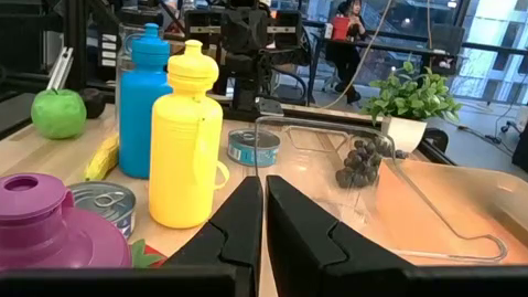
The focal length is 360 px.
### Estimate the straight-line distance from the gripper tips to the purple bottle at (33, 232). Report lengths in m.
Something like 0.068 meters.

